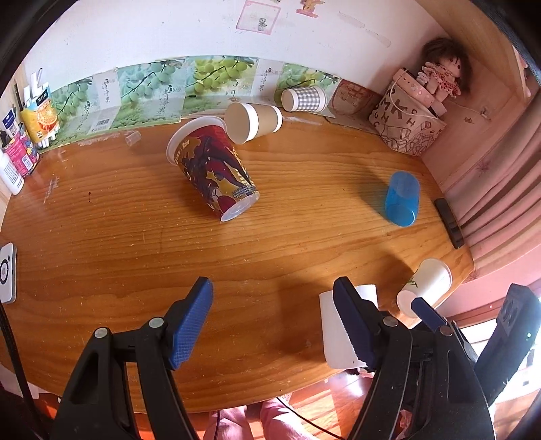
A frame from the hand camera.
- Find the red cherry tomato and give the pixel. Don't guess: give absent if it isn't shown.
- absent
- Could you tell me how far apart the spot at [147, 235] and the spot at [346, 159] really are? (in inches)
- 14.9 inches
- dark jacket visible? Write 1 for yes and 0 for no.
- 0
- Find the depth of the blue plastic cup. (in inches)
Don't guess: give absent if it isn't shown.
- 11.9 inches
